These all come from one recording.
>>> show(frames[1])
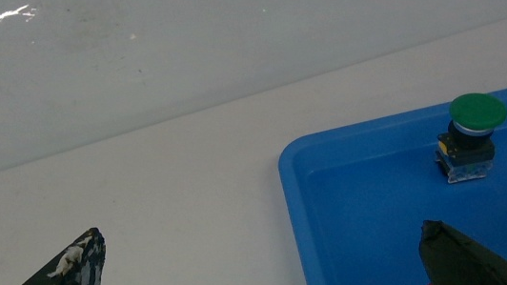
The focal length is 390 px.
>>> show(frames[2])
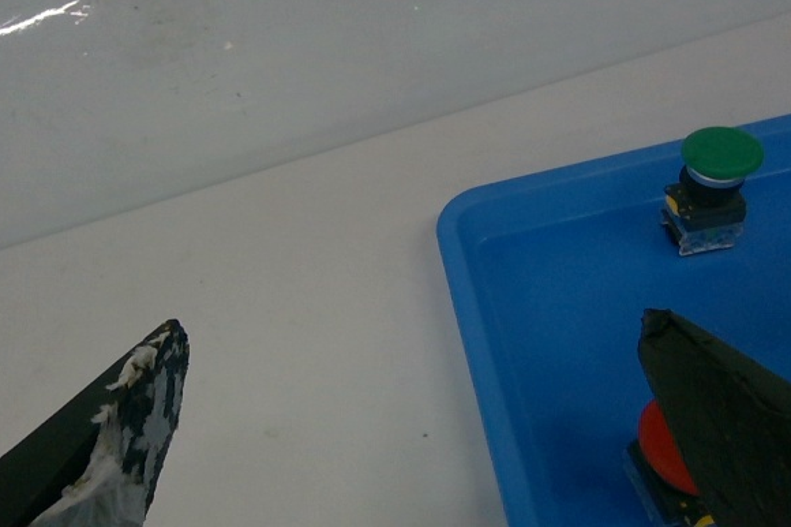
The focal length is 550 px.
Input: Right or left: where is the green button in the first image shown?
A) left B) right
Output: B
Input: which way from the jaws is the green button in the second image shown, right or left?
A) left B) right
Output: B
